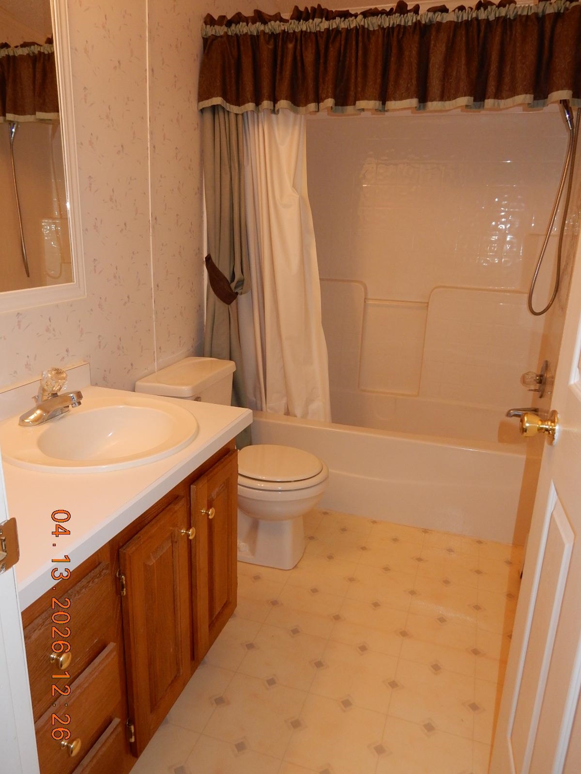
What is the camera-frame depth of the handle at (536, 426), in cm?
112.2
